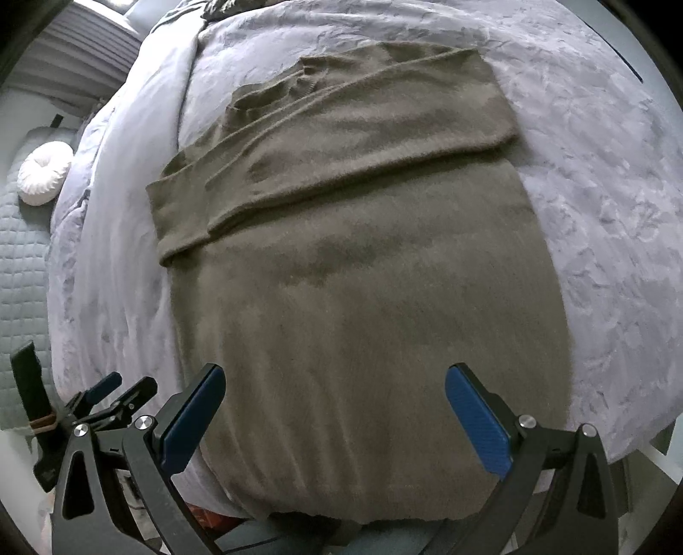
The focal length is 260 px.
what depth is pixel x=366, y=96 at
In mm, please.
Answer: 229 mm
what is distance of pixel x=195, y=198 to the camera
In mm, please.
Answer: 302 mm
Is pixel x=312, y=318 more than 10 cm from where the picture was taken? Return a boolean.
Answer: true
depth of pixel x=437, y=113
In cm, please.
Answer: 20.2 cm
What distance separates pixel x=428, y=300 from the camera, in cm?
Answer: 19.3 cm
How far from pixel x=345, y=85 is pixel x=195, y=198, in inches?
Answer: 9.5 in
